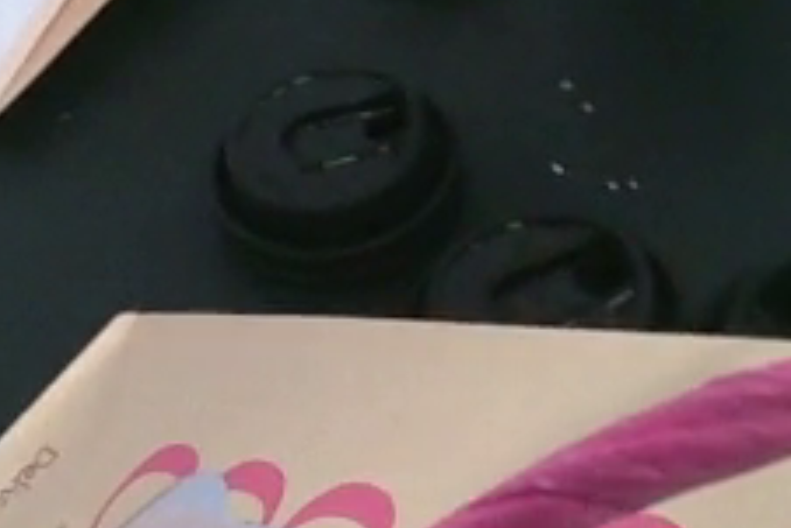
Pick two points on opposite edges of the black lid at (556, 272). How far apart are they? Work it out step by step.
True size ~ 7.2 cm
Opposite edges: (432, 272), (666, 272)
Size in pixels = 666 - 432 = 234 px
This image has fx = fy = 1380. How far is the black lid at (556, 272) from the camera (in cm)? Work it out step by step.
Depth = focal length * true size / size in pixels = 1380 * 7.2 / 234 = 42.5 cm
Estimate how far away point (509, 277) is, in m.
0.435
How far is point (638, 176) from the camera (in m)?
0.468
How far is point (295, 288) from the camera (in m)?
0.473
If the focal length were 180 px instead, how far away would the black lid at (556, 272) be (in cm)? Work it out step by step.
Depth = focal length * true size / size in pixels = 180 * 7.2 / 234 = 5.5 cm
